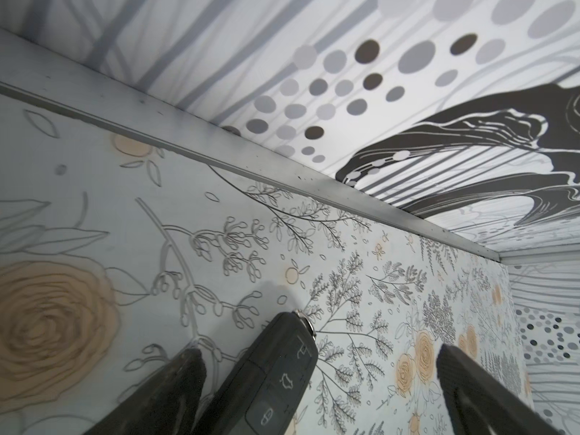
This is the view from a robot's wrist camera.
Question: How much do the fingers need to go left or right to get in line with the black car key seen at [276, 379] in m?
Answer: left 0.017 meters

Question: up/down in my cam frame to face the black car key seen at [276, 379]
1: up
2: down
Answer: 2

